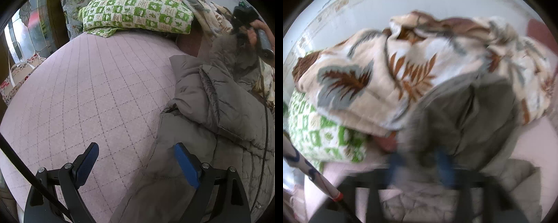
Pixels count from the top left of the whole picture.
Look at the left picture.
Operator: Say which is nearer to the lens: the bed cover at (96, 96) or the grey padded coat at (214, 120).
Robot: grey padded coat
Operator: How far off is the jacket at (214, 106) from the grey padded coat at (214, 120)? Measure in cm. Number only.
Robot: 2.0
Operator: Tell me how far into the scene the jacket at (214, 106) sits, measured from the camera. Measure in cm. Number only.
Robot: 12.1
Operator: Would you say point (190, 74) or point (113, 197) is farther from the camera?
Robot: point (190, 74)
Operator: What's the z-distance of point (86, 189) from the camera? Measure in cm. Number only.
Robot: 10.7
